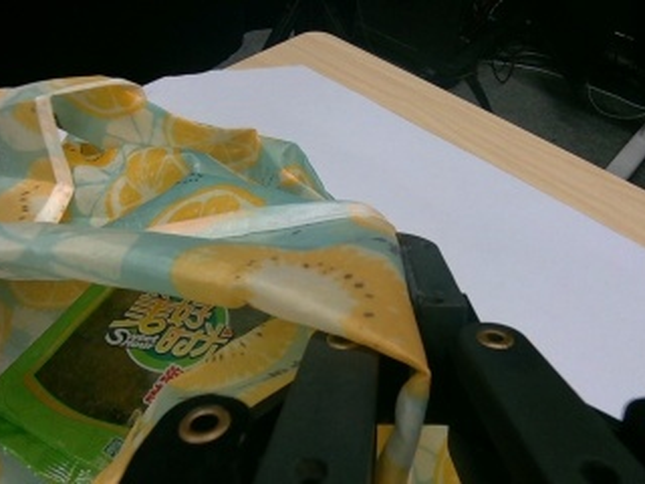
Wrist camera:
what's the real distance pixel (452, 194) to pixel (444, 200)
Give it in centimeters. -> Roughly 1.0 cm.
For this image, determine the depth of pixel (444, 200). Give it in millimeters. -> It's about 311 mm away.
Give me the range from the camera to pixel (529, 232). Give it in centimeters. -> Approximately 29.4 cm.
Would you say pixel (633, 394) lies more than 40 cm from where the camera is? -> no
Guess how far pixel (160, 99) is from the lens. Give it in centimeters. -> About 37.8 cm from the camera.
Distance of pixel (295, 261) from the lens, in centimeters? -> 9.2 cm from the camera.
